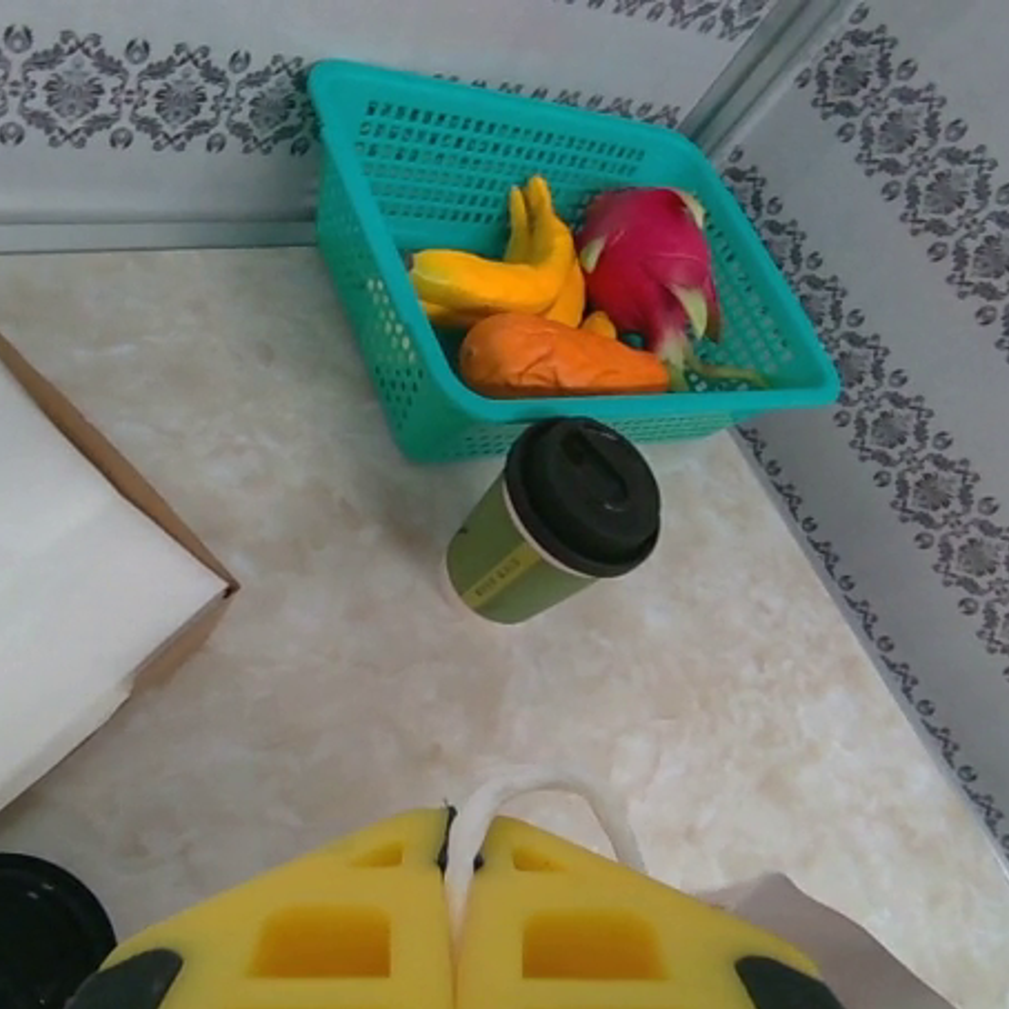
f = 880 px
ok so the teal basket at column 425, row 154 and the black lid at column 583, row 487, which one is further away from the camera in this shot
the teal basket

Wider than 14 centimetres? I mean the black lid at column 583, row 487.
no

